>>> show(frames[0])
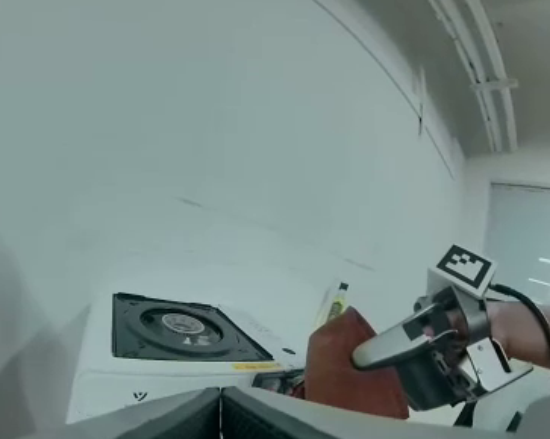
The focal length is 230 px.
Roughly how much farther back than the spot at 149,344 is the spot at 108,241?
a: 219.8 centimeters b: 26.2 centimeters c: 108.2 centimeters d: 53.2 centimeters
b
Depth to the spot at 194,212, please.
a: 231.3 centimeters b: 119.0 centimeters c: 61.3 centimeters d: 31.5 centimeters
c
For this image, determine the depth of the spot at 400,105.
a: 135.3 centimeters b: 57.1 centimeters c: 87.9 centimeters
a
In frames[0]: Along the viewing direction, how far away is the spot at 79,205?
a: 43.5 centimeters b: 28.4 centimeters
a
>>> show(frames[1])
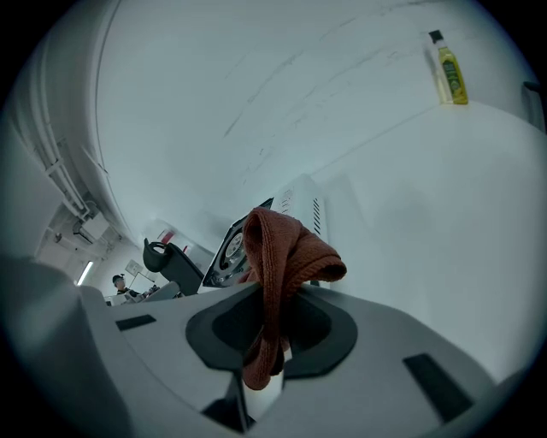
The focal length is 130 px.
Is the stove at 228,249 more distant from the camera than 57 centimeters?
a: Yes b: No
b
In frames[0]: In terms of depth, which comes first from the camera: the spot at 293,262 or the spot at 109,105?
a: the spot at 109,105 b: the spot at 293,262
a
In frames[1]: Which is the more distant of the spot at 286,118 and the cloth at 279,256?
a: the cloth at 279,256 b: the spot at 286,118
b
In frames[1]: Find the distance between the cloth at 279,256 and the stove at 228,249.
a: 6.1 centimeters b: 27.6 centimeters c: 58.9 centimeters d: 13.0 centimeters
b
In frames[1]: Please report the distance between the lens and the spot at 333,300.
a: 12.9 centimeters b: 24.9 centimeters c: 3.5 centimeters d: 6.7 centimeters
d
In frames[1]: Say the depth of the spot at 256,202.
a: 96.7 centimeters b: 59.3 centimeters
b
